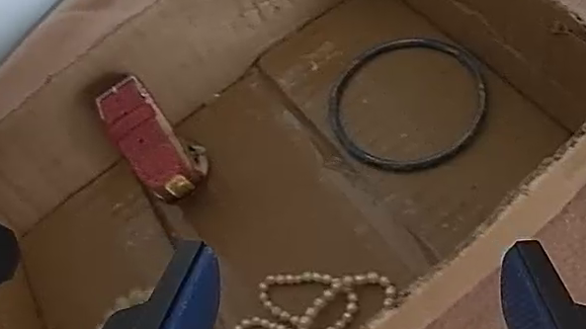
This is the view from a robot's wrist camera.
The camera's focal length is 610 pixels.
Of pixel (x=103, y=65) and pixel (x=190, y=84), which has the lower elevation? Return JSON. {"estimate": "pixel (x=190, y=84)"}
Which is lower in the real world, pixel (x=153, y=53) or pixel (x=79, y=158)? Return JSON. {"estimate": "pixel (x=79, y=158)"}
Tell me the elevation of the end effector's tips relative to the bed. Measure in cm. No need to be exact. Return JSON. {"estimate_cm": 10}
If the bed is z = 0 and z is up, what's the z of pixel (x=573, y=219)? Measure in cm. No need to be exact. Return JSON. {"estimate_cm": 0}
